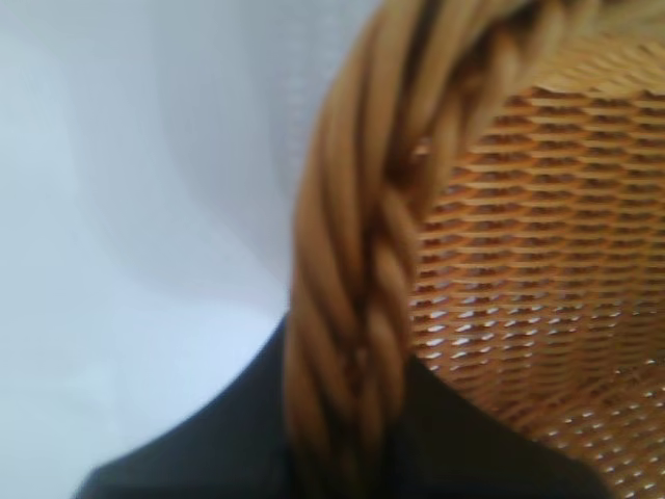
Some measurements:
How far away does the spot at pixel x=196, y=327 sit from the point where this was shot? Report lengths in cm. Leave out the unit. 21.0
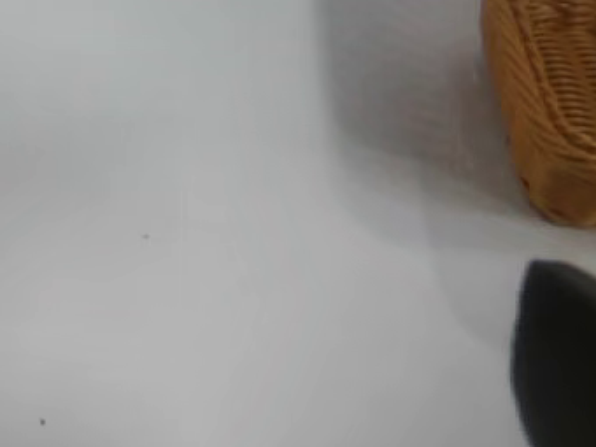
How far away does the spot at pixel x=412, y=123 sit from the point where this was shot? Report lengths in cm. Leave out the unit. 48.2
